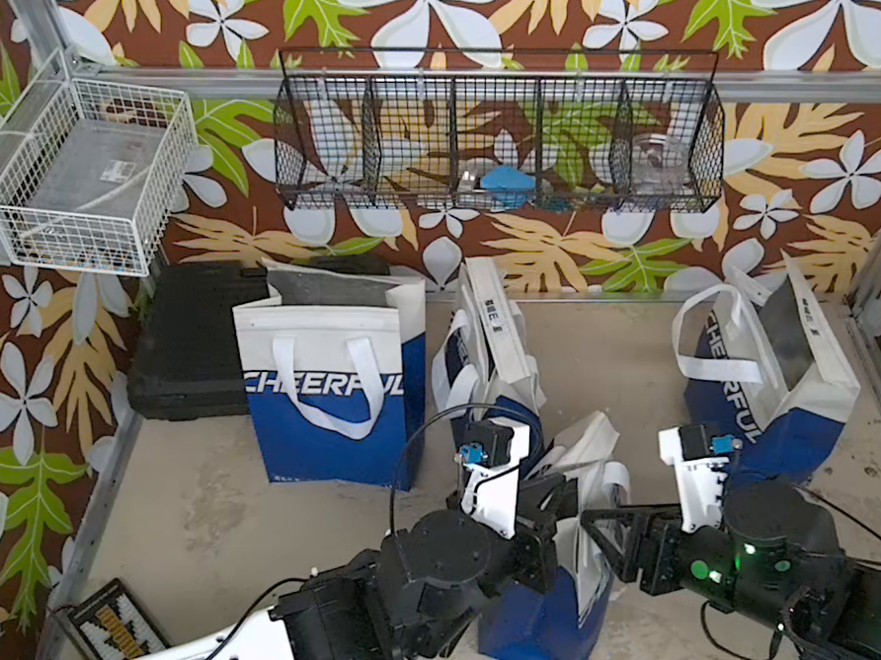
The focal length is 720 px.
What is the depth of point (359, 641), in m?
0.508
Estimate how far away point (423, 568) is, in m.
0.475
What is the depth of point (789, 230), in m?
1.164
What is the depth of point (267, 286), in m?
0.881
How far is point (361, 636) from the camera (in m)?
0.513
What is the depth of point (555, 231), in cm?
117.4
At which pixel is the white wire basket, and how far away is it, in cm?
(87, 190), 85.8 cm
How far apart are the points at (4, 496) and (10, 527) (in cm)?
3.8
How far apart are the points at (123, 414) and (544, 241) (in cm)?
72.1
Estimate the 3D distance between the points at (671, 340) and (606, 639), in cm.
37.8
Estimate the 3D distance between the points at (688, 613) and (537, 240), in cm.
60.9
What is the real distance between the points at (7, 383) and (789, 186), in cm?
109.8
